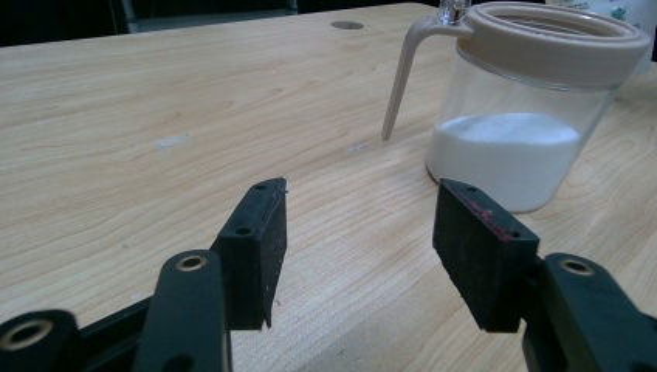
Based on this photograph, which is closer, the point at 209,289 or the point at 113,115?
the point at 209,289

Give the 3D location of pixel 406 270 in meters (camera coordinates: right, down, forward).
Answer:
(0.036, 0.039, 0.156)

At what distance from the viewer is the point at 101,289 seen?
0.460 ft

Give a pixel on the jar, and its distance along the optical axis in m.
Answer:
[527, 117], 0.157 m

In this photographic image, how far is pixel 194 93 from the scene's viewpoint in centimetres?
28.8

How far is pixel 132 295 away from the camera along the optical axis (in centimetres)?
13.8

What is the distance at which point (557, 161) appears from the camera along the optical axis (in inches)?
6.73

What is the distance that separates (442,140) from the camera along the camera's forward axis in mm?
195

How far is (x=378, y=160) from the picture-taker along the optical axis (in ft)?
0.74

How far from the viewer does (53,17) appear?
1159 mm

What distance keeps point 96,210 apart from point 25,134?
0.358ft

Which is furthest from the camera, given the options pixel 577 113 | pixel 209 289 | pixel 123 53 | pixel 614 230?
pixel 123 53

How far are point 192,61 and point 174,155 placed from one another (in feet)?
0.58

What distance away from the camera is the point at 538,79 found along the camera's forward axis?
0.472 ft

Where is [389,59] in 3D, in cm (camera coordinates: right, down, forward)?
(7.0, -14.6, 38.6)

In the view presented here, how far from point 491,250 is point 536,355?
21mm

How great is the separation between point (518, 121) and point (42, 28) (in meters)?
1.56

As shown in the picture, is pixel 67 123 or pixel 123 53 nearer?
pixel 67 123
